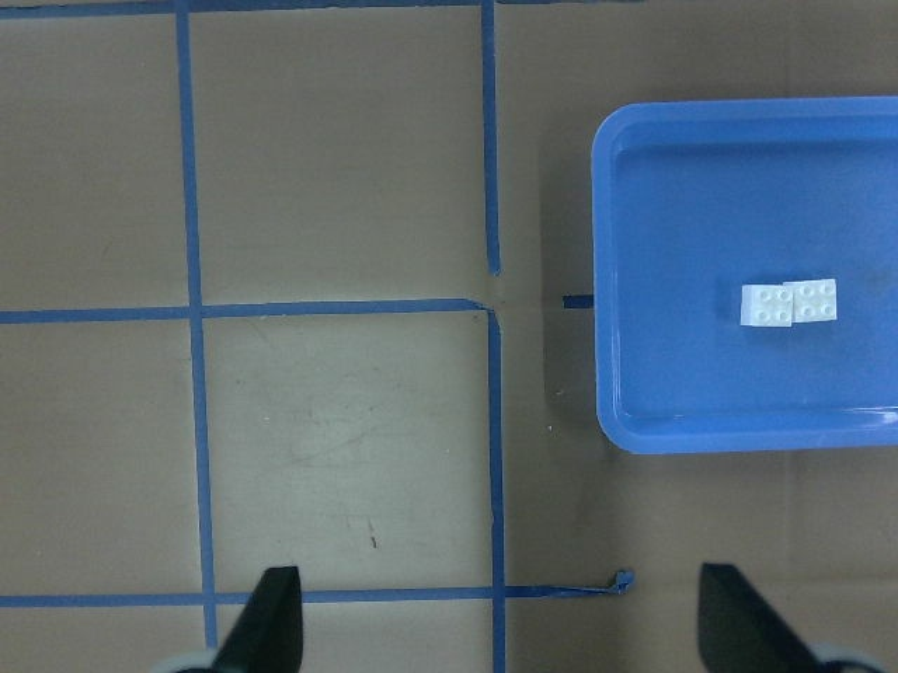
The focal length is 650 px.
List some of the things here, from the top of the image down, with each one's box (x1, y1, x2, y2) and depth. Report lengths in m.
- blue plastic tray: [592, 98, 898, 453], 0.520 m
- white toy brick: [783, 279, 838, 322], 0.507 m
- white toy brick: [741, 285, 793, 327], 0.506 m

